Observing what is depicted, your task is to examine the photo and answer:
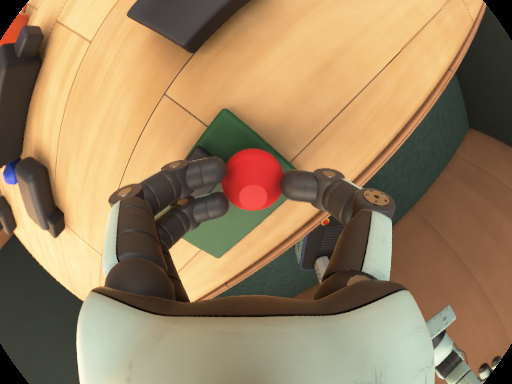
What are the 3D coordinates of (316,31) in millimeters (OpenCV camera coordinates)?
(56, -149, 112)

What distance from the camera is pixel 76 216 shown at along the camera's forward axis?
0.664ft

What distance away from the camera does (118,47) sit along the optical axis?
0.102 m

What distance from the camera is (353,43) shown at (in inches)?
4.51

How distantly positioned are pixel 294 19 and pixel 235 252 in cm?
28.0

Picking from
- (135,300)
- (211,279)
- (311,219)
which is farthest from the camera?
(211,279)

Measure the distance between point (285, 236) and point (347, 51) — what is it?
0.743 feet

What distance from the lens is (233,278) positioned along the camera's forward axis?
264mm

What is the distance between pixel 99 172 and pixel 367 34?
13.84 inches

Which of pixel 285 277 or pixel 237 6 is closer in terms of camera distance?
pixel 237 6

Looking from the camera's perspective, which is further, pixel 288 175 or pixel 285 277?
pixel 285 277

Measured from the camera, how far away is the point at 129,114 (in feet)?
0.465

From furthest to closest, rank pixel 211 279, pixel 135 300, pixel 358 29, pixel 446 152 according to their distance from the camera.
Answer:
pixel 446 152, pixel 211 279, pixel 358 29, pixel 135 300

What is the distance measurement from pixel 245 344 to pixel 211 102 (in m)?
0.167

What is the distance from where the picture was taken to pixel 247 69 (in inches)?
5.19

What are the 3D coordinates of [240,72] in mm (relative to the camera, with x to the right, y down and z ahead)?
(-14, -105, 133)

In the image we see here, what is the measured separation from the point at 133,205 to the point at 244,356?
7.9 cm

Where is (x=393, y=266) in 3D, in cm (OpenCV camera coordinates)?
(117.1, 63.4, 111.7)

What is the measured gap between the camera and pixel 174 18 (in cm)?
7.4

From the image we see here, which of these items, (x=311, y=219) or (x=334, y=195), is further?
(x=311, y=219)

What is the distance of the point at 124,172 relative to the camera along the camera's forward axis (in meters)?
0.172

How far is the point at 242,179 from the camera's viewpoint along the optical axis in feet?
0.409

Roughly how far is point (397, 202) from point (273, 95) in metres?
1.613
